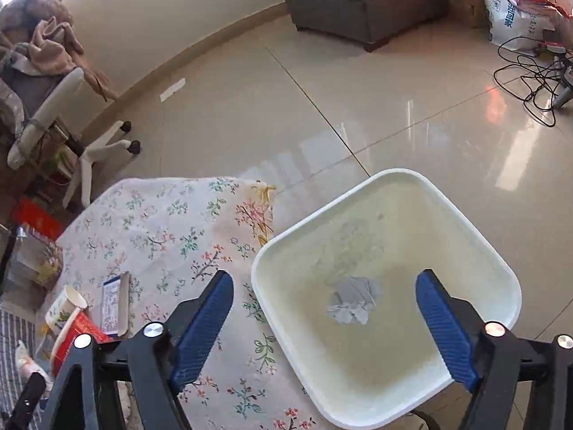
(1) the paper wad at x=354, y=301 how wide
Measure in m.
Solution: about 0.078 meters
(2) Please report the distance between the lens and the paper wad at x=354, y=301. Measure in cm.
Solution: about 45.2 centimeters
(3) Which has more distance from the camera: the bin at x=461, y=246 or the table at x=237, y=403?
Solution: the bin
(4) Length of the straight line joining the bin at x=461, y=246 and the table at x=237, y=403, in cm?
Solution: about 29.2 centimeters
